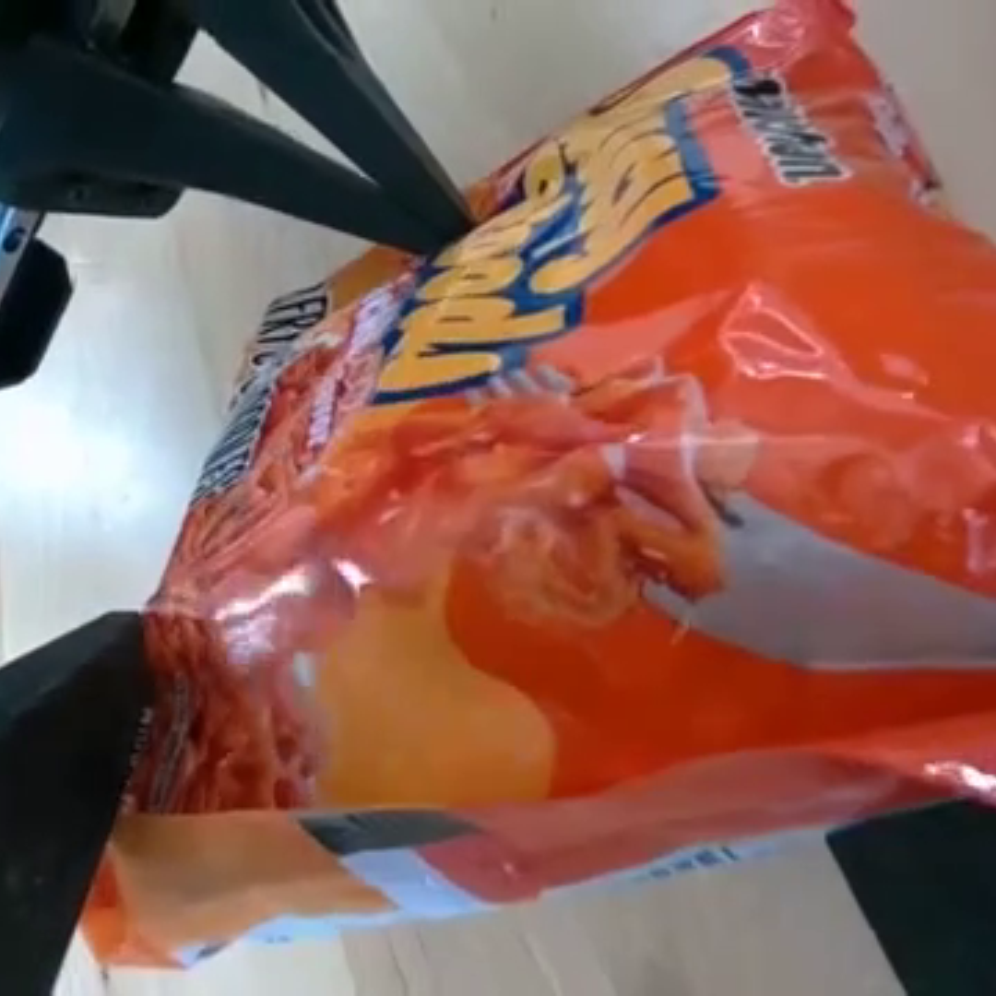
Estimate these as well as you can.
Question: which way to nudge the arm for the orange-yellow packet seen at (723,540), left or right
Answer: From what I can see, right.

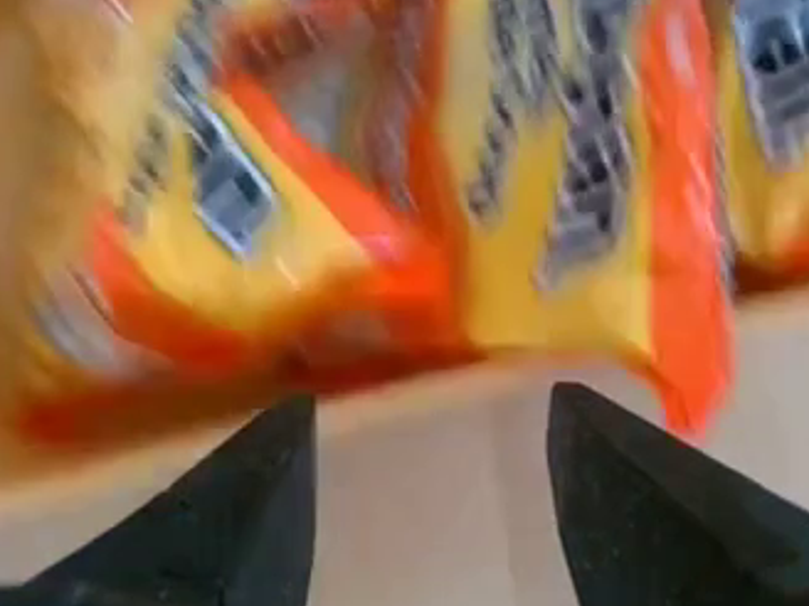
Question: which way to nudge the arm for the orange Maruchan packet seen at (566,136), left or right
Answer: From what I can see, right.

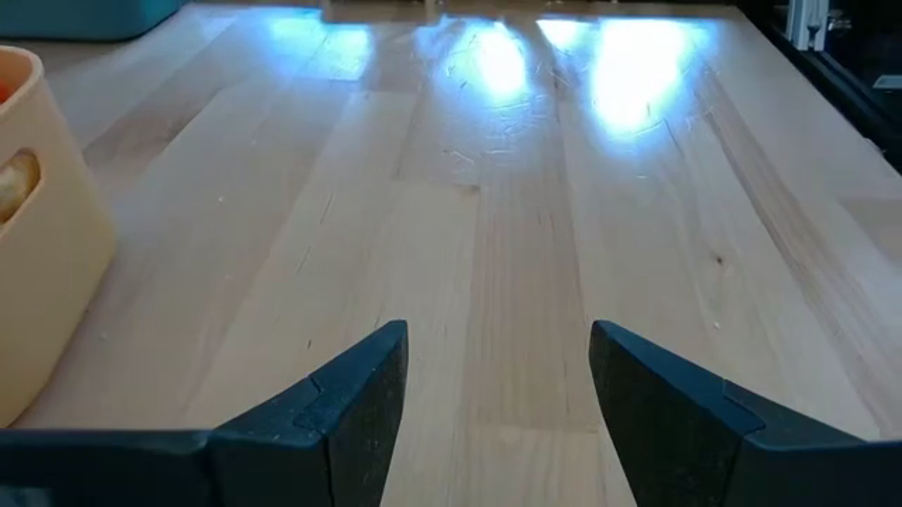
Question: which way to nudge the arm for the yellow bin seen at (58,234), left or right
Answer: From what I can see, left.

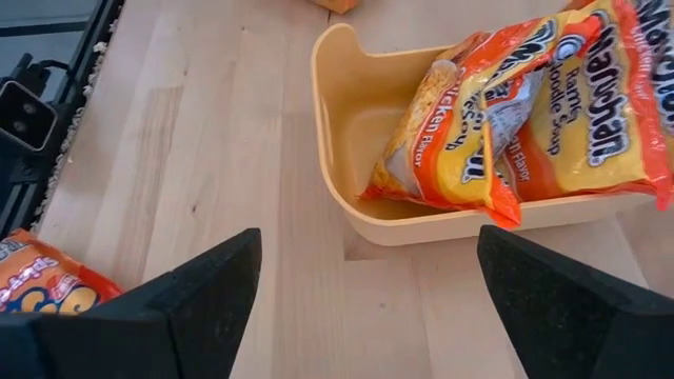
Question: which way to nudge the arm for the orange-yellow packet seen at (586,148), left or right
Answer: From what I can see, right.

